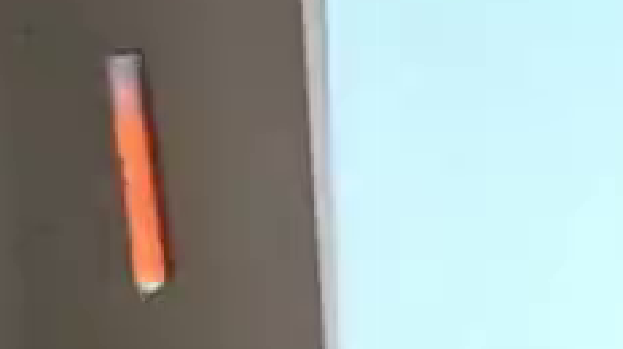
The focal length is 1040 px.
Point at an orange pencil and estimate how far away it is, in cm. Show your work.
Location: (140, 194)
Endpoints: (123, 52), (153, 294)
Apparent size = √((153 − 123)² + (294 − 52)²) = 244 px
Actual size ≈ 13.8 cm
Depth = focal length × actual size ÷ apparent size = 1040 × 13.8 ÷ 244 = 58.8 cm
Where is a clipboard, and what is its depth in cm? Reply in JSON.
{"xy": [506, 25], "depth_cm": 58.2}
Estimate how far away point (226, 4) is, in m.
0.581
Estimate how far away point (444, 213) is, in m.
0.589
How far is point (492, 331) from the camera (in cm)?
59.3
